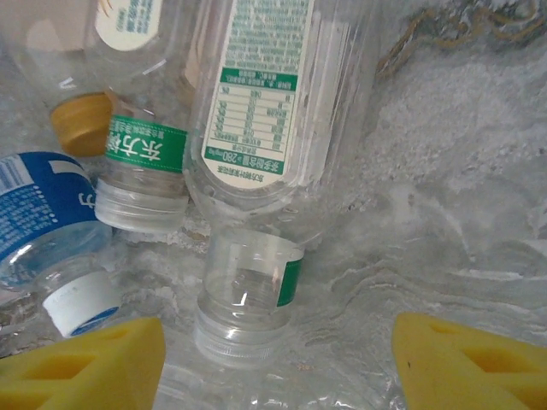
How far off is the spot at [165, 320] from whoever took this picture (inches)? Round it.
Estimated at 8 inches.
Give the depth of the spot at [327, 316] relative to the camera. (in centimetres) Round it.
About 16 centimetres.
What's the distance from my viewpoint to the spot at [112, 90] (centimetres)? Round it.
Estimated at 14 centimetres.
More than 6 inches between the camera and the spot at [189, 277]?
yes
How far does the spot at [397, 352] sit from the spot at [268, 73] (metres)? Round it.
Looks like 0.09 metres.
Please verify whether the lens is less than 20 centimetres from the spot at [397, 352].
yes
